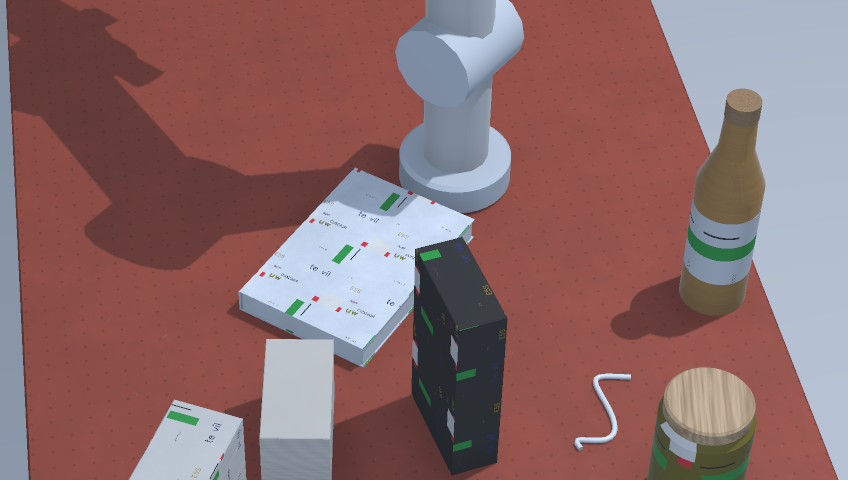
<question>Edge to edge, how wide is the bottle at (725, 213)? I need it in metres. Just the number.</question>
<answer>0.06</answer>
<question>Give the depth of the bottle at (725, 213) relative to the camera. I need it in metres. Just the number.</question>
<answer>1.82</answer>
